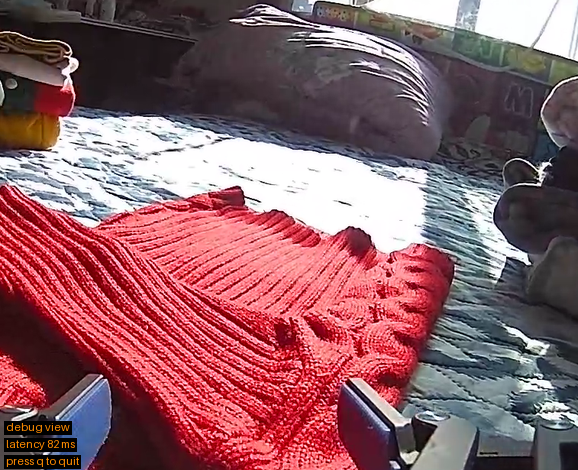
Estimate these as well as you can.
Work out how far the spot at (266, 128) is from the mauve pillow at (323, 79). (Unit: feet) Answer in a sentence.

The 3D distance between the spot at (266, 128) and the mauve pillow at (323, 79) comes to 0.6 feet.

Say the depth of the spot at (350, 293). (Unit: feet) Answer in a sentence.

From the viewpoint of this photo, the spot at (350, 293) is 1.1 feet away.

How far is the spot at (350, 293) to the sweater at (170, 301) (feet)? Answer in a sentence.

The 3D distance between the spot at (350, 293) and the sweater at (170, 301) comes to 0.4 feet.

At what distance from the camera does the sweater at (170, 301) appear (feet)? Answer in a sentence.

The distance between the lens and the sweater at (170, 301) is 0.8 feet.

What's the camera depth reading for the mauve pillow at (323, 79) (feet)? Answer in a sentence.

Looking through the camera, the mauve pillow at (323, 79) is about 4.5 feet away.

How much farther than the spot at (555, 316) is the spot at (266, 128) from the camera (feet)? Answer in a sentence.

The depth gap between the spot at (555, 316) and the farther spot at (266, 128) is 2.9 feet.

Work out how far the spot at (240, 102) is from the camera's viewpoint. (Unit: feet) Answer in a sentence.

The z-distance from the camera to the spot at (240, 102) is 4.8 feet.

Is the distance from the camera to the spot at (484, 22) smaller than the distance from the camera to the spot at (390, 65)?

No

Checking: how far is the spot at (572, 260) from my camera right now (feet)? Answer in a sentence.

The spot at (572, 260) is at a depth of 1.5 feet.

